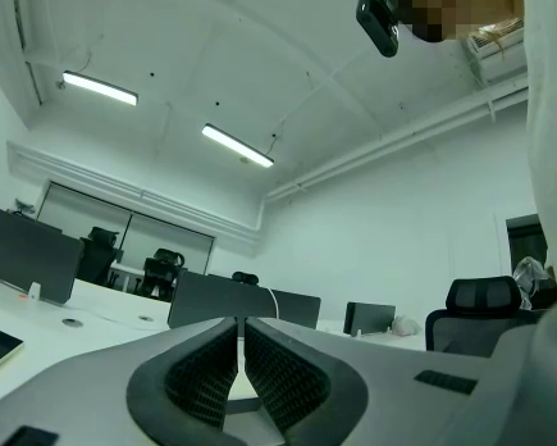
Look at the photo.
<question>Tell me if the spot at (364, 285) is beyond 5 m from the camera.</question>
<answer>No</answer>
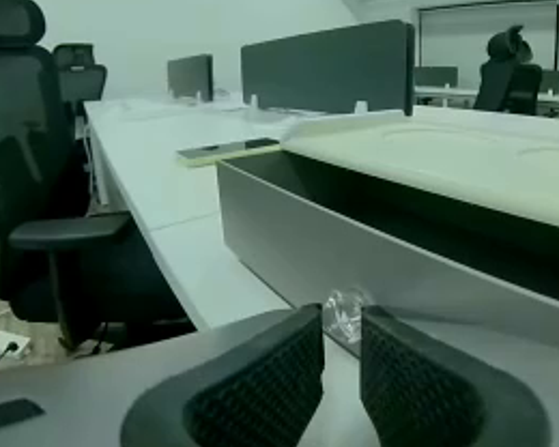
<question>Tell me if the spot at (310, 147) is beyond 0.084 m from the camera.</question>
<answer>Yes</answer>
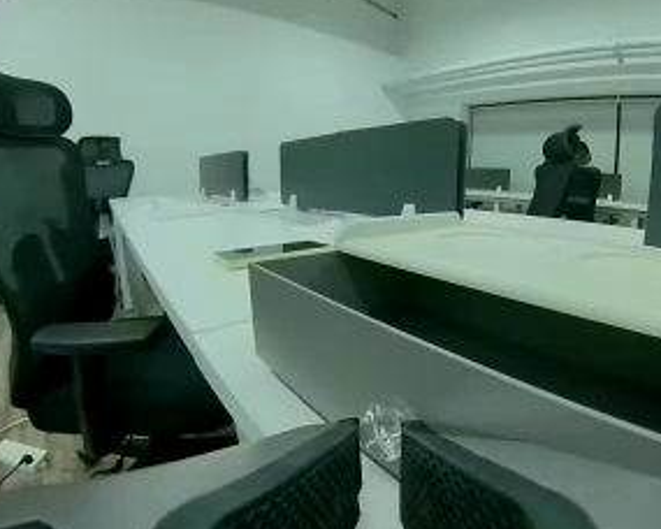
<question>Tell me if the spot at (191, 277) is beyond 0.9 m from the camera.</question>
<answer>No</answer>
